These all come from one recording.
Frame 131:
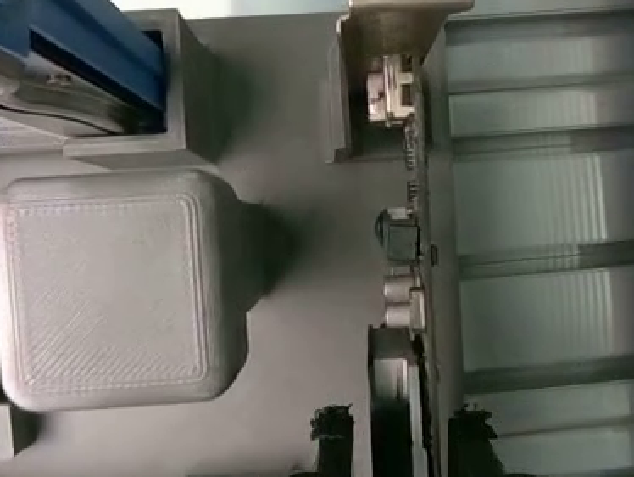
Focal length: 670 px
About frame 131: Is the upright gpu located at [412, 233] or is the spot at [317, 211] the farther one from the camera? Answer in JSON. {"answer": "spot at [317, 211]"}
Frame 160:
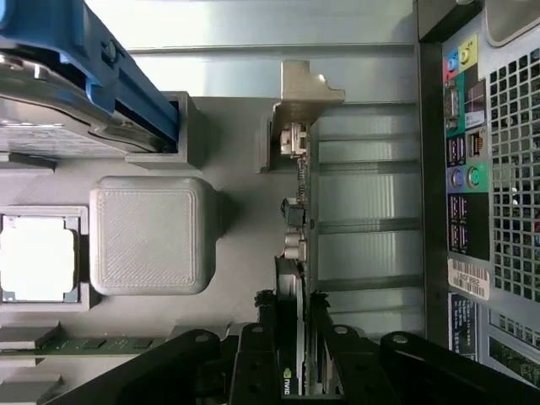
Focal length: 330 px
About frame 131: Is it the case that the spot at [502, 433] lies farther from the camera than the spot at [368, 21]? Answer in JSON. {"answer": true}
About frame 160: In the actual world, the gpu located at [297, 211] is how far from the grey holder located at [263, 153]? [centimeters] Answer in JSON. {"answer_cm": 4.9}
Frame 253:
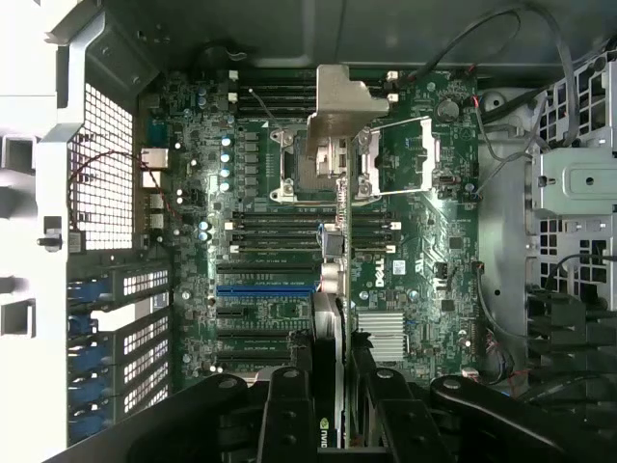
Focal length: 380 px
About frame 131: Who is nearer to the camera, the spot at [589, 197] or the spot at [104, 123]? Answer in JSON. {"answer": "spot at [104, 123]"}
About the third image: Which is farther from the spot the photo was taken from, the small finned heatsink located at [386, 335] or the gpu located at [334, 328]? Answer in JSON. {"answer": "small finned heatsink"}
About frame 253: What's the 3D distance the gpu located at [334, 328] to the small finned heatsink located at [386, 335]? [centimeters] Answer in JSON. {"answer_cm": 22.1}
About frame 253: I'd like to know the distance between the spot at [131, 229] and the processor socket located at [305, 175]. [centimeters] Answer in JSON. {"answer_cm": 15.7}
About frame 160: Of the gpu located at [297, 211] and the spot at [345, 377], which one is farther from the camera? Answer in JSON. {"answer": "gpu located at [297, 211]"}
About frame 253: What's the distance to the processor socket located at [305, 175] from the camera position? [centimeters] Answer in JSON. {"answer_cm": 35.2}
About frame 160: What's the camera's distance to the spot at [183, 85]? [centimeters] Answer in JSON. {"answer_cm": 22.2}
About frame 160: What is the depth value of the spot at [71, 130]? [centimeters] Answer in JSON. {"answer_cm": 11.8}
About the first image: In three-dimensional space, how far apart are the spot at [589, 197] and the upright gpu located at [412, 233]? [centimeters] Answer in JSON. {"answer_cm": 10.4}
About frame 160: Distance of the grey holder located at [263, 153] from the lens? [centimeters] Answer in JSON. {"answer_cm": 18.1}
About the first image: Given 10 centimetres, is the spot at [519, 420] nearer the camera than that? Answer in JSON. {"answer": false}
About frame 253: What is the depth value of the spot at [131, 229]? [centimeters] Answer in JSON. {"answer_cm": 31.3}
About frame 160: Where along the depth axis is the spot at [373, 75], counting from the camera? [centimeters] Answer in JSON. {"answer_cm": 22.4}
